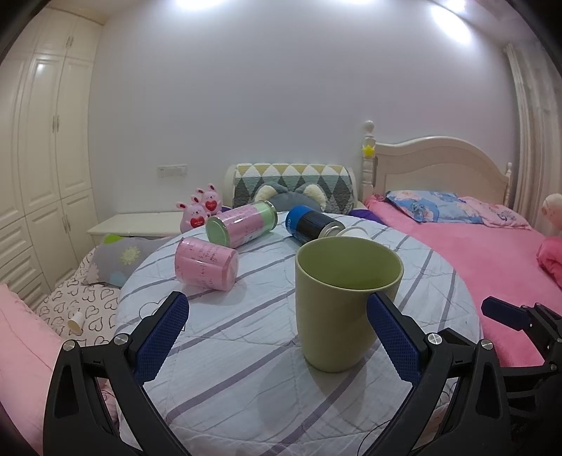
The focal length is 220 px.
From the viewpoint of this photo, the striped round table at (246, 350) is 17.5 centimetres away.
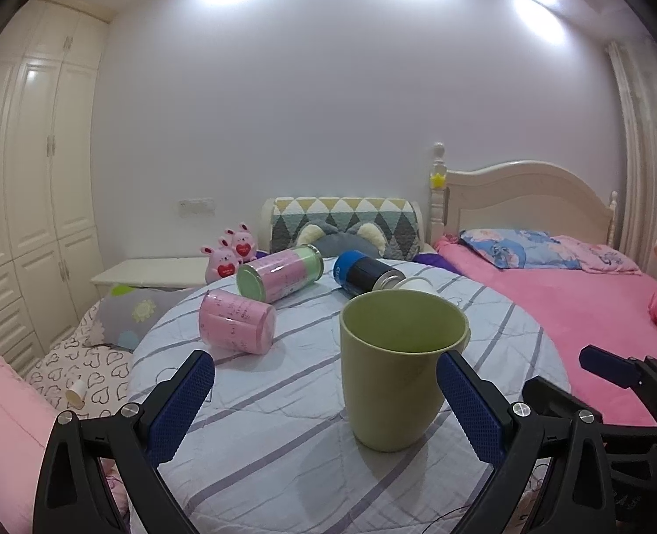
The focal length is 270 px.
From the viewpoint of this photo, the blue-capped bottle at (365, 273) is 36.5 centimetres away.
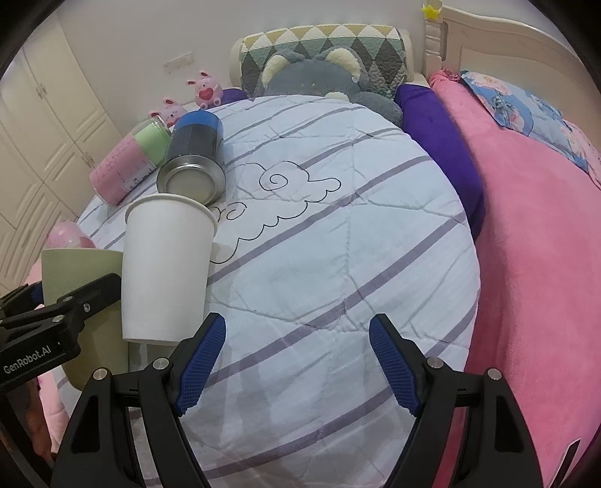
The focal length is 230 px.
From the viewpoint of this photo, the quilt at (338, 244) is 15.6 centimetres away.
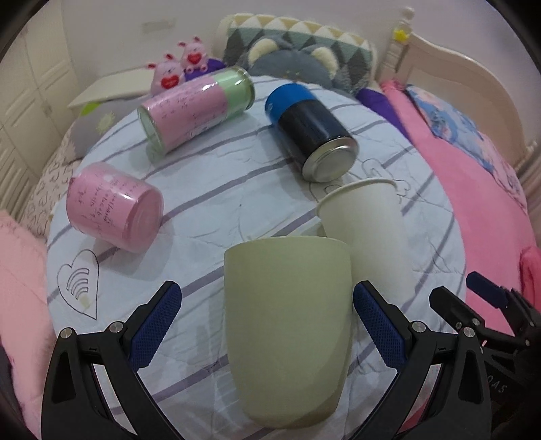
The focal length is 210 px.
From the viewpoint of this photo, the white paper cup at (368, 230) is 12.1 centimetres away.
